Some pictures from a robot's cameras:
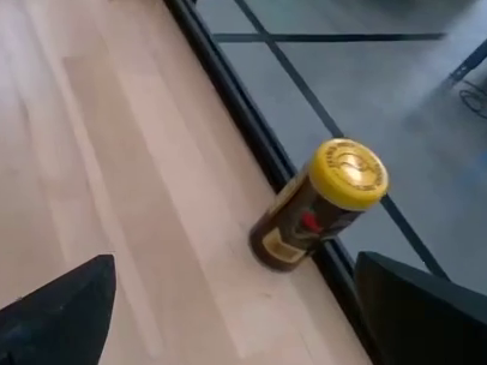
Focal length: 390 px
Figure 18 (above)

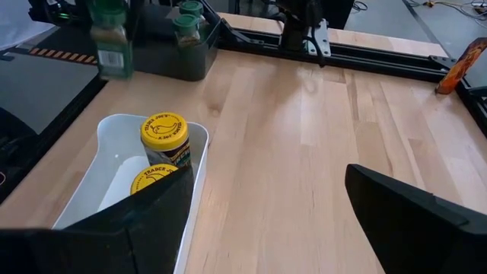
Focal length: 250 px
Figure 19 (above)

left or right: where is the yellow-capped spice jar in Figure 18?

right

